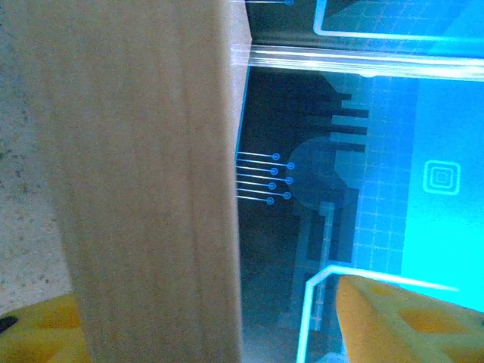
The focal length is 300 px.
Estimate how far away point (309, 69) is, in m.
0.74
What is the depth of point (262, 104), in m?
0.76
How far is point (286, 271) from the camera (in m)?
0.70
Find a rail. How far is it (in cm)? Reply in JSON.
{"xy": [363, 62], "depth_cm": 70.4}
